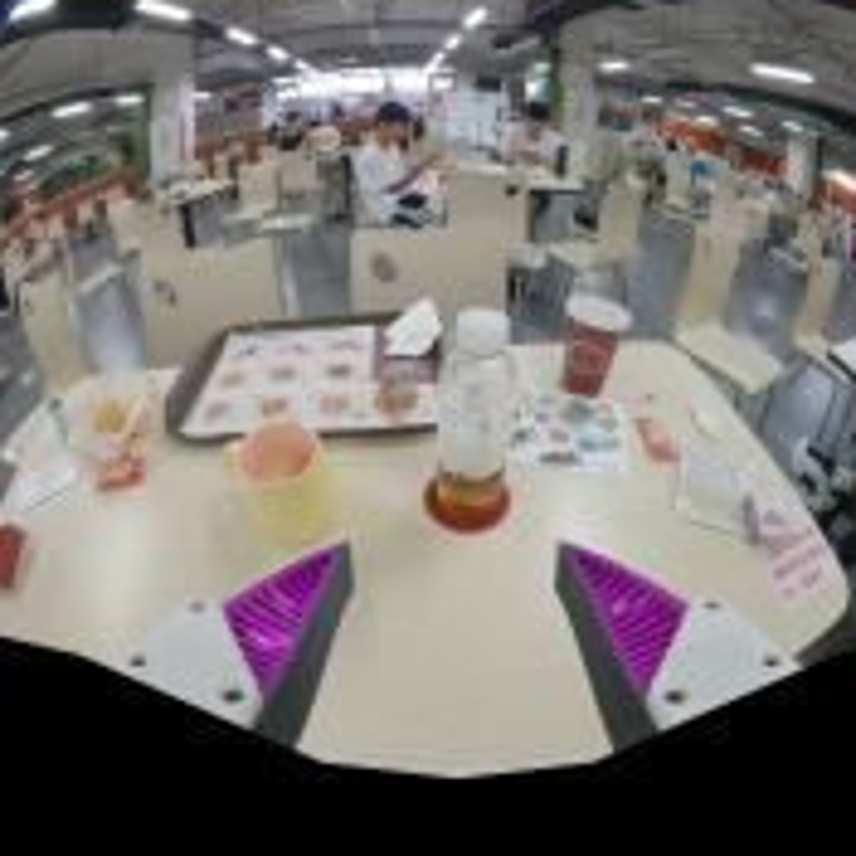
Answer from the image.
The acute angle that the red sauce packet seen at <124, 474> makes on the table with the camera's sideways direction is 22 degrees.
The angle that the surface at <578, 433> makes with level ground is 1 degree.
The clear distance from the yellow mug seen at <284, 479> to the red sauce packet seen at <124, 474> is 7 inches.
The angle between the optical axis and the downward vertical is 48 degrees.
